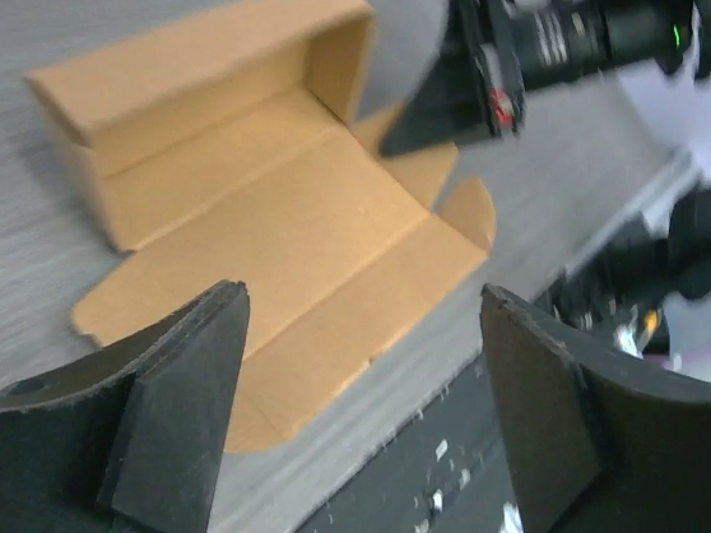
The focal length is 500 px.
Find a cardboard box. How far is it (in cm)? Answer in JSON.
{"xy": [213, 154], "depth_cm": 32.4}
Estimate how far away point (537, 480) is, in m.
0.100
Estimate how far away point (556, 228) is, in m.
0.495
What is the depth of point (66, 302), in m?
0.268
